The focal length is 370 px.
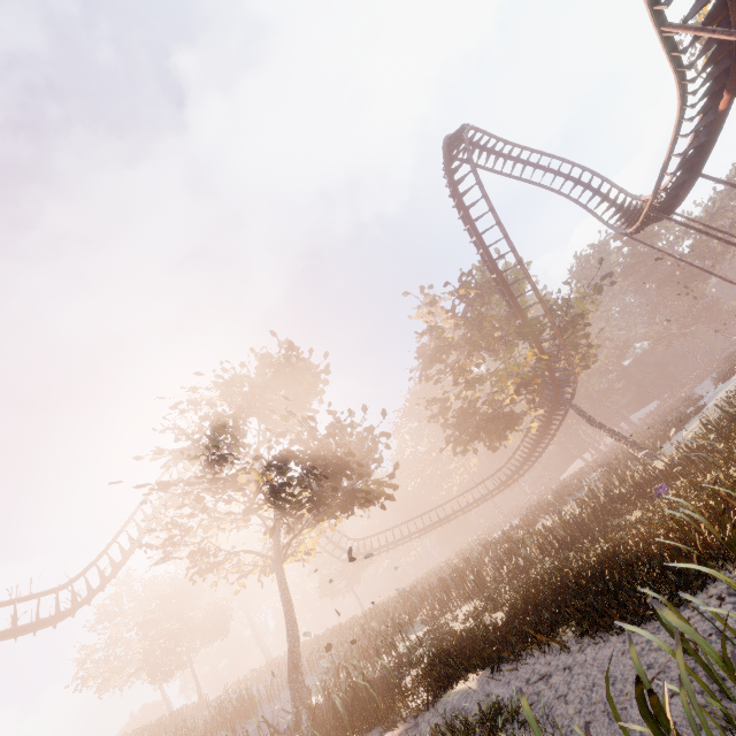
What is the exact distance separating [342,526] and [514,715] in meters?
47.7

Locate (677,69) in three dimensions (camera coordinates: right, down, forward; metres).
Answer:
(9.05, -8.72, 10.75)

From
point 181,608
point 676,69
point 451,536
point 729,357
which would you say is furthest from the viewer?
point 451,536

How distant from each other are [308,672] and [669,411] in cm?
5476

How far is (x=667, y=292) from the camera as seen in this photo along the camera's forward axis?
62719 mm

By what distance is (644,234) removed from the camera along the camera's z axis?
63219 millimetres

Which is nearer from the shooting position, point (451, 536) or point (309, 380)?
point (309, 380)

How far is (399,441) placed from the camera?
211ft

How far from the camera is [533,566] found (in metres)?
16.2

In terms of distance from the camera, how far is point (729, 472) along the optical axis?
33.1 ft

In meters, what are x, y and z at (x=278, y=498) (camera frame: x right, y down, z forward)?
(-3.37, 4.93, 13.91)

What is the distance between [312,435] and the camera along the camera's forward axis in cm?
1475

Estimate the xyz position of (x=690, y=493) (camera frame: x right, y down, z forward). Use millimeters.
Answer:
(9375, 3660, 10695)

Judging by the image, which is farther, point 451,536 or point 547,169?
point 451,536

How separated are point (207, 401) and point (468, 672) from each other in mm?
14389

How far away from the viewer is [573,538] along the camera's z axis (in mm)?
15117

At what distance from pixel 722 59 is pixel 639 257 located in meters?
68.9

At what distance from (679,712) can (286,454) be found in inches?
538

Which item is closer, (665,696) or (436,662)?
(665,696)

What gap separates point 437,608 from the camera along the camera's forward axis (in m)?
19.3

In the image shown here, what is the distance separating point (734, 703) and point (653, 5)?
13584mm

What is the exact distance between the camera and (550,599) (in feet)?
30.5

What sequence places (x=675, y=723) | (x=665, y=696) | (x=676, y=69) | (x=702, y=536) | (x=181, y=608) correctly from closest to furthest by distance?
(x=665, y=696), (x=675, y=723), (x=702, y=536), (x=676, y=69), (x=181, y=608)
